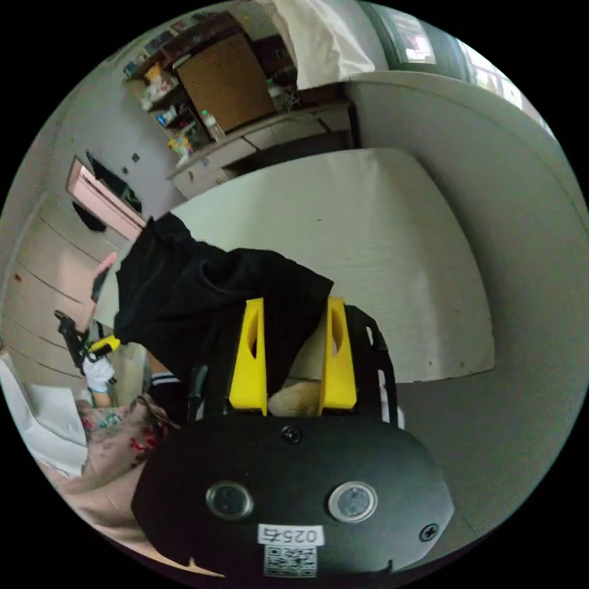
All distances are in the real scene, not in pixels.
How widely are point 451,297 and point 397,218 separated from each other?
5.28 inches

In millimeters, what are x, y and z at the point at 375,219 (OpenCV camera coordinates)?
(114, -117, 222)

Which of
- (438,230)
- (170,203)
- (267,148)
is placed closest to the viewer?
(438,230)

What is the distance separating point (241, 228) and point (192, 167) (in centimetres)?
129.1

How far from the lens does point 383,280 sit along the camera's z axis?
0.616 ft

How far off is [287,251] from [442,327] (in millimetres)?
226

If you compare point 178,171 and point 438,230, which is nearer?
point 438,230

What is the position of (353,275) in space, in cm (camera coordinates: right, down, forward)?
(6.8, -3.1, 20.4)

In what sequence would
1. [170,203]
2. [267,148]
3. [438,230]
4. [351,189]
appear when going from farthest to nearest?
[170,203] → [267,148] → [351,189] → [438,230]

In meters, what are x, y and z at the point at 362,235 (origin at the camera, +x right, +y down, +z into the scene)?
(0.090, -0.089, 0.220)

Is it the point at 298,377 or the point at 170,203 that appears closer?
the point at 298,377

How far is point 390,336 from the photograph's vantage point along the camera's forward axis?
0.164 metres

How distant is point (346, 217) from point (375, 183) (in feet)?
0.340

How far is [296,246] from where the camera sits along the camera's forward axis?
9.92 inches

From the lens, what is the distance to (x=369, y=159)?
0.279 m

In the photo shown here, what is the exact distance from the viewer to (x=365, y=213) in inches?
9.11

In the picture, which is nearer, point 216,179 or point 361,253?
point 361,253

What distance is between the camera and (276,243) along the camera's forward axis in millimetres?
267

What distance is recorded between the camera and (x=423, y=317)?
0.157 m

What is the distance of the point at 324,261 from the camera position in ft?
0.742

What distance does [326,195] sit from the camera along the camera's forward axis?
273 mm

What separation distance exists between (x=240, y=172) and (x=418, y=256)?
1640 mm

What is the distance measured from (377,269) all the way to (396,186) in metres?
0.178
